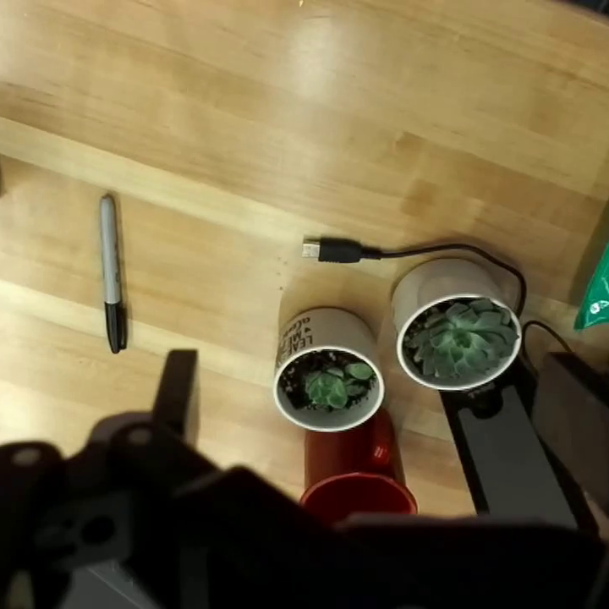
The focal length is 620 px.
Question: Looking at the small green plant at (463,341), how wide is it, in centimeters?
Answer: about 6.9 centimeters

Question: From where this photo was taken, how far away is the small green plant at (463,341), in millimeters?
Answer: about 414 millimeters

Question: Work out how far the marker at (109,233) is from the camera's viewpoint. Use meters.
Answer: about 0.446 meters

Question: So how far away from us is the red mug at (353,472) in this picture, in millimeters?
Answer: about 455 millimeters

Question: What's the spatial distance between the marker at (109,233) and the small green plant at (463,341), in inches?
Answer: about 10.1 inches

